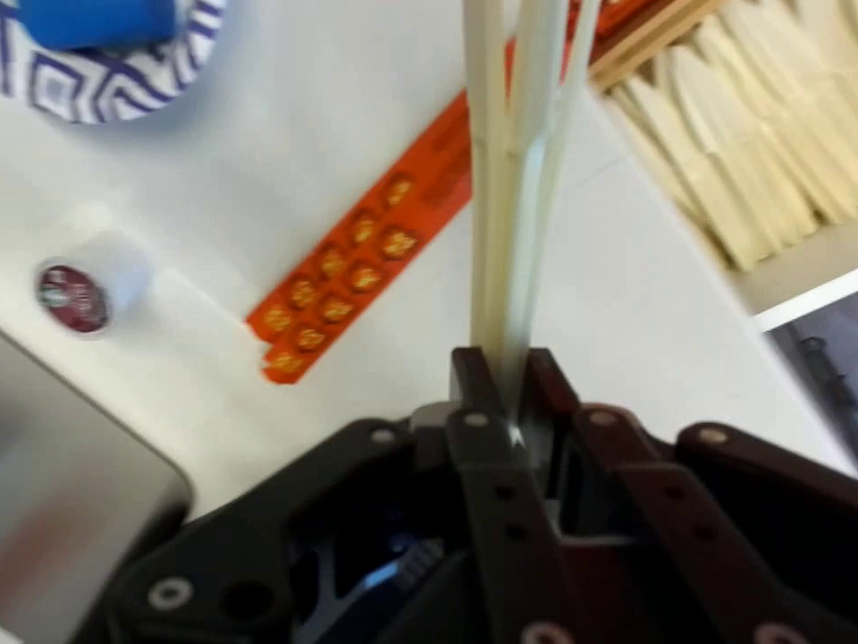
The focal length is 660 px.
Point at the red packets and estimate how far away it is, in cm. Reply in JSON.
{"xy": [366, 255], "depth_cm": 33.1}
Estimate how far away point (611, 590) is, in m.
0.087
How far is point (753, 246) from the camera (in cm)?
40.1
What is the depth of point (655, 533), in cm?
8.9
